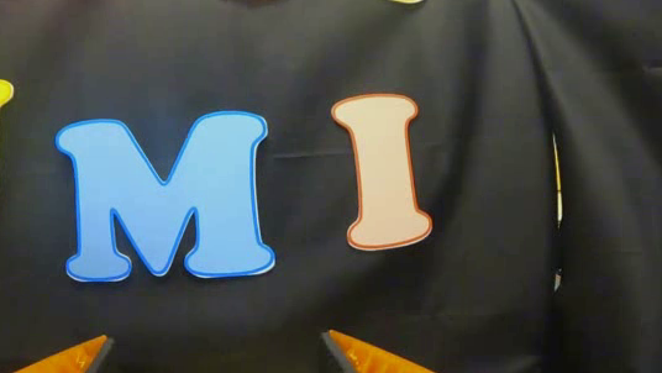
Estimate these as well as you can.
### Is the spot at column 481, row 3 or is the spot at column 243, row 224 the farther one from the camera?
It's the spot at column 481, row 3.

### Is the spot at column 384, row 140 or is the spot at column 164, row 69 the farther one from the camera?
It's the spot at column 384, row 140.

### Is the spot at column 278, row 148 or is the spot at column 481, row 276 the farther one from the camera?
It's the spot at column 481, row 276.

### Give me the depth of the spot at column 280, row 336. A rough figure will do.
It's roughly 0.62 m from the lens.

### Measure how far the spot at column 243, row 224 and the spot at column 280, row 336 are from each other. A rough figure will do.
Roughly 0.23 m.

